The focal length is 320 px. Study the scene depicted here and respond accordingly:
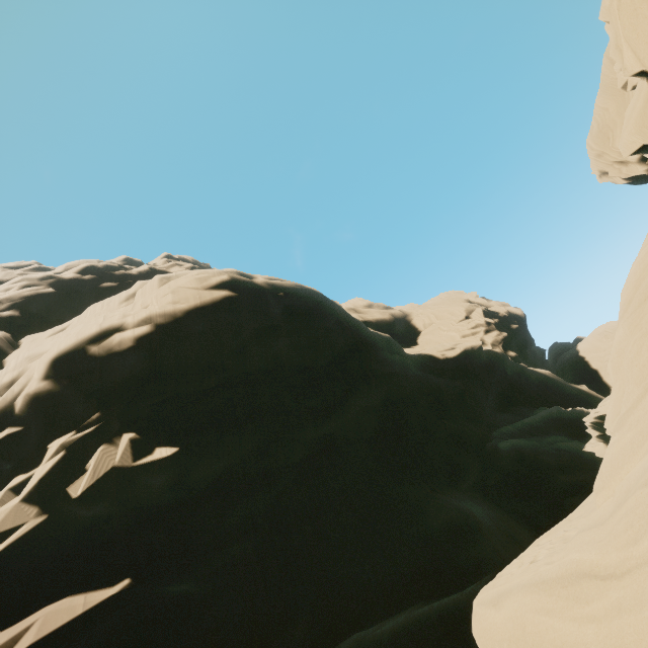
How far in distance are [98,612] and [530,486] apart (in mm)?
29201

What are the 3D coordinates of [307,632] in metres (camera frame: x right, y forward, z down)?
(-0.82, 15.85, 15.08)

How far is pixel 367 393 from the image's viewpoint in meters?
31.0

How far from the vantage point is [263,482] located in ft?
67.9

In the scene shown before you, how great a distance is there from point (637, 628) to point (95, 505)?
22.7 m

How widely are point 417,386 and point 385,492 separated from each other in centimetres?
1464

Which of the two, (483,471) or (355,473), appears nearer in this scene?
(355,473)

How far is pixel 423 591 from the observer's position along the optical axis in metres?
18.0

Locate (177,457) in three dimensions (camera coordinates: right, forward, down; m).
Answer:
(-8.50, 18.81, 7.73)

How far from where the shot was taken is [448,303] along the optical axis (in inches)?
2815

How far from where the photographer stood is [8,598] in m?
15.0

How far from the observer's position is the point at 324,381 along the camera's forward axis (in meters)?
28.8

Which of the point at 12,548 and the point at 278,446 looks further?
the point at 278,446

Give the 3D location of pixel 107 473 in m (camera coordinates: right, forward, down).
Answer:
(-12.21, 18.30, 8.43)

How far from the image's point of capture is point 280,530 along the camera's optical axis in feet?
63.8

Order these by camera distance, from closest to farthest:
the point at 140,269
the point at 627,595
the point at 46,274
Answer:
the point at 627,595 < the point at 46,274 < the point at 140,269

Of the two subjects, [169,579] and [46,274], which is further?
[46,274]

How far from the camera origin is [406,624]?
794 inches

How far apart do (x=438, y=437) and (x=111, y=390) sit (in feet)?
92.3

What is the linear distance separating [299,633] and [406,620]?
845 cm

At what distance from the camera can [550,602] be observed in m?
5.22

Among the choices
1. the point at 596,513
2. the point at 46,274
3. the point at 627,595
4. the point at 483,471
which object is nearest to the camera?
the point at 627,595

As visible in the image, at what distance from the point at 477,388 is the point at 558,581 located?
37491 mm
